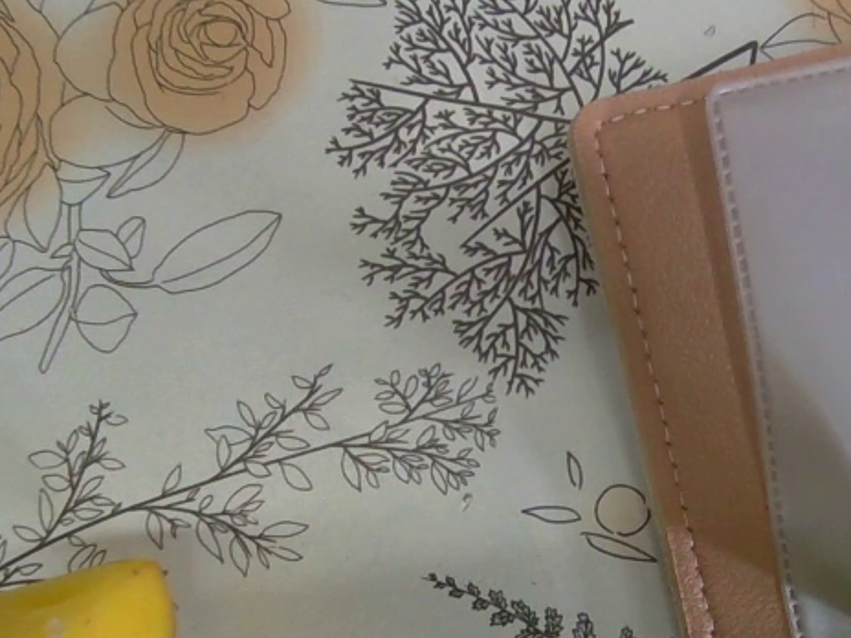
Identify whether the card holder at (840, 233) is left or right of the gripper in the image.
A) right
B) left
Answer:
A
Robot self-check: advance 0.82 cm in gripper direction; still short of the card holder at (840, 233)?
A) Yes
B) No
Answer:
A
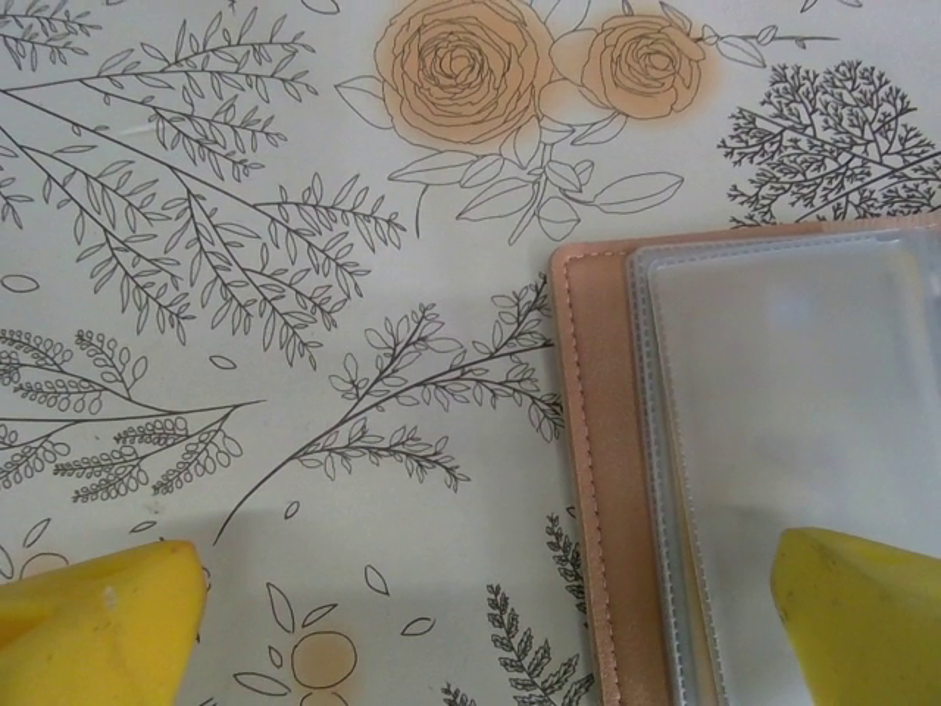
Identify whether the wallet at (649, 327) is left or right of the gripper in the image.
A) left
B) right
Answer:
B
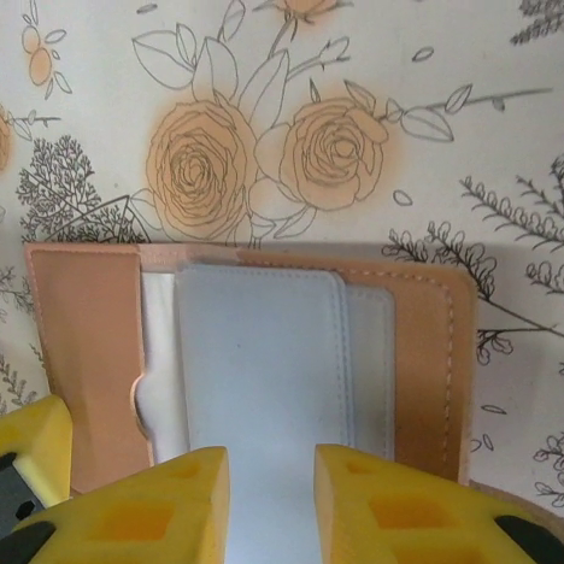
Identify whether the wallet at (178, 346) is left or right of the gripper in the image.
A) right
B) left
Answer:
B
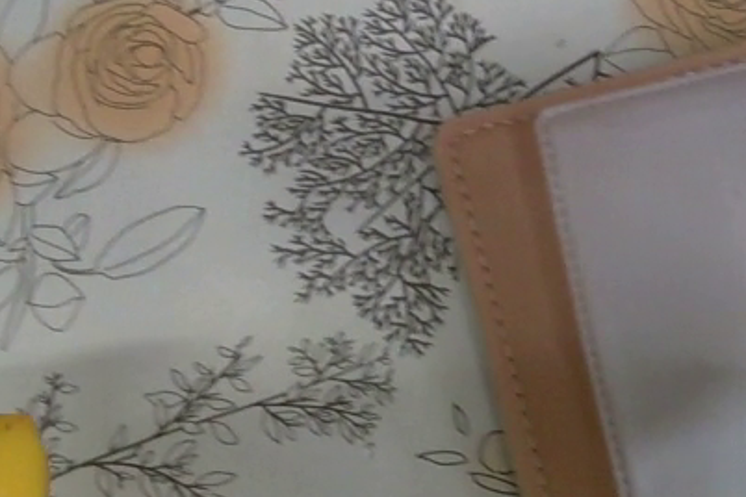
Identify whether the card holder at (689, 251) is left or right of the gripper in the image.
A) left
B) right
Answer:
B
